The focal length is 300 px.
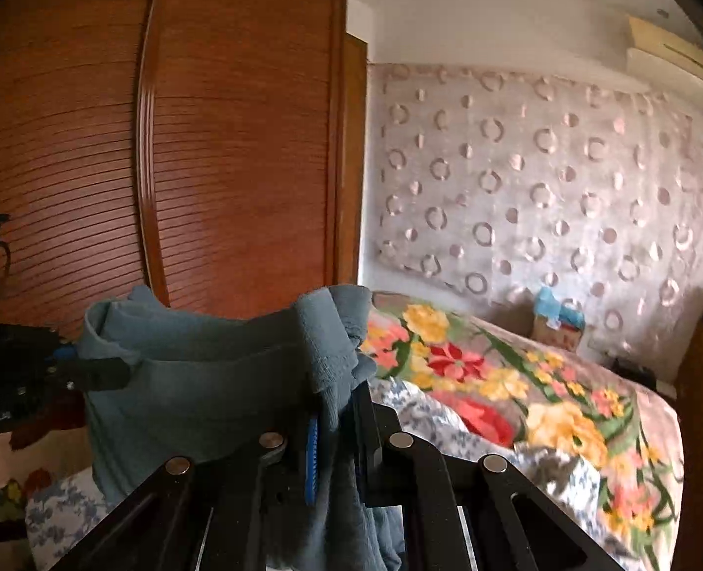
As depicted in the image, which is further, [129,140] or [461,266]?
[461,266]

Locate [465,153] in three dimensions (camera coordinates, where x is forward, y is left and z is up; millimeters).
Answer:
(1679, -708, 820)

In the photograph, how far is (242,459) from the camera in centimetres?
6.5

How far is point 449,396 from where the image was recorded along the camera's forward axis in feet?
2.60

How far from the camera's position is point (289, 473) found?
6.4cm

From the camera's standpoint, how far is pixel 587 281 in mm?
1403

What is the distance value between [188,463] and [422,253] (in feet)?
6.83

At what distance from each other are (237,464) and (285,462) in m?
0.01

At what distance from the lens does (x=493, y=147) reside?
1.56m

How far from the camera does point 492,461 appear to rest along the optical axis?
0.197 feet

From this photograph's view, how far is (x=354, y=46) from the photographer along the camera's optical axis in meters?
1.64

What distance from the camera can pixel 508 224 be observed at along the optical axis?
1.64 metres

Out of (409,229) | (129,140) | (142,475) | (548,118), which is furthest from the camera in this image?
(409,229)

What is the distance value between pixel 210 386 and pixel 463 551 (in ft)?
0.44

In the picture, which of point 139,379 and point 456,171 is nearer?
point 139,379

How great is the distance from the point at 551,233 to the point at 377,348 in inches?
51.95

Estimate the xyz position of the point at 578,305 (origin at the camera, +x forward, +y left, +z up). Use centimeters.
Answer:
(146.1, -136.4, -9.1)

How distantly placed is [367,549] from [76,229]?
2.703 feet

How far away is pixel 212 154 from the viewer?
2.451ft

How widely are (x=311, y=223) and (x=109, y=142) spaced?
30.21 inches

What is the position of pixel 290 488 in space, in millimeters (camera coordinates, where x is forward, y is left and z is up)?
(59, 14, -48)

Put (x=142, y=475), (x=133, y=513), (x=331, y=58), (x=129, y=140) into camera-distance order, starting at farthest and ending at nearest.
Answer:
(x=331, y=58)
(x=129, y=140)
(x=142, y=475)
(x=133, y=513)

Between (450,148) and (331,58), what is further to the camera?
(450,148)
